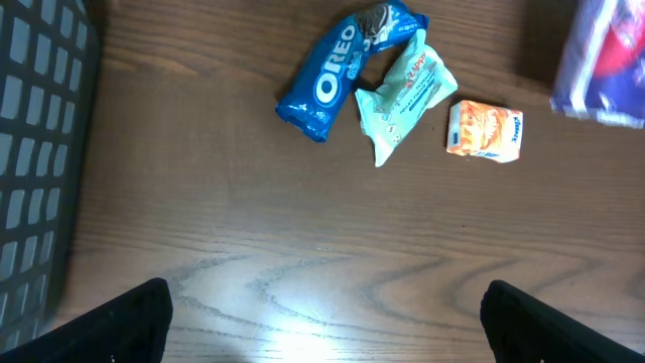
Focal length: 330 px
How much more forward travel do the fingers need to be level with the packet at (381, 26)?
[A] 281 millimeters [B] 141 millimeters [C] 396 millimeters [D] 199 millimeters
A
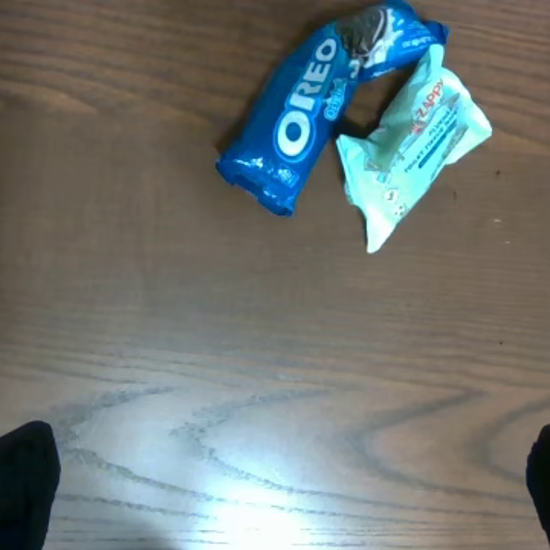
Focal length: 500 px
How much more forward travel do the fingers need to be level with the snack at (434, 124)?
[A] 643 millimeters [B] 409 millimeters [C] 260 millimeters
C
